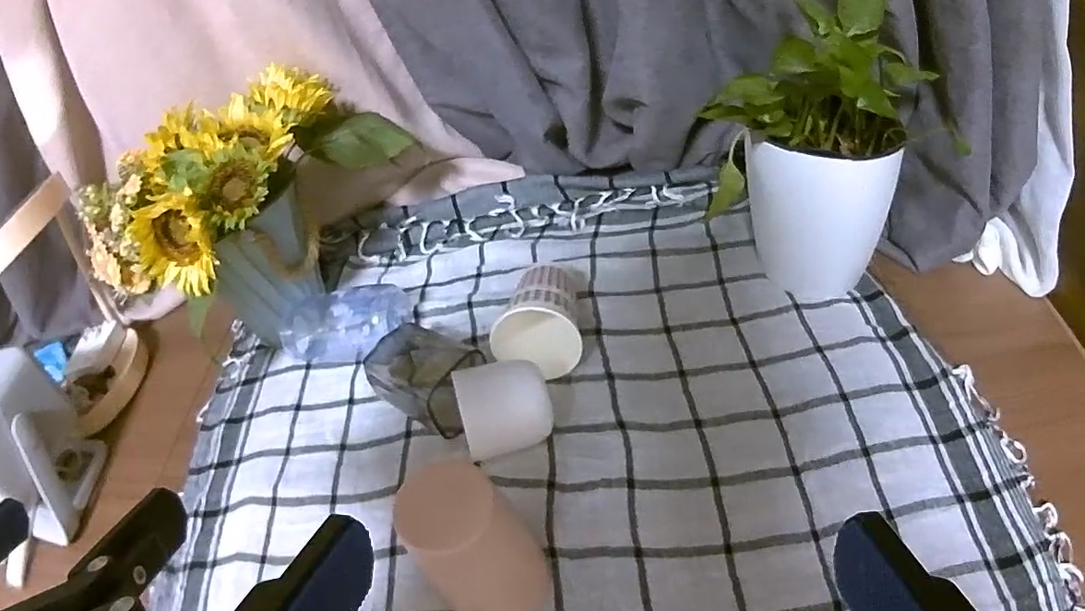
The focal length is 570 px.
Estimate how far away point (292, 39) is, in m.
0.45
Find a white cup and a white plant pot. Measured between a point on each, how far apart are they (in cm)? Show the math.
White cup: at (535, 328), depth ≈ 44.6 cm
White plant pot: at (816, 207), depth ≈ 42.5 cm
Offset across the image ≈ 24.5 cm
Depth offset = 44.6 − 42.5 = 2.1 cm
Straight-line distance = √(offset across the image² + depth offset²) = √(24.5² + 2.1²) = 24.6 cm
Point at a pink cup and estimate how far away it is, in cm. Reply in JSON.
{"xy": [473, 549], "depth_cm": 27.3}
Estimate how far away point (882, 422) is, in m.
0.40
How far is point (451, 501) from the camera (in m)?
0.28
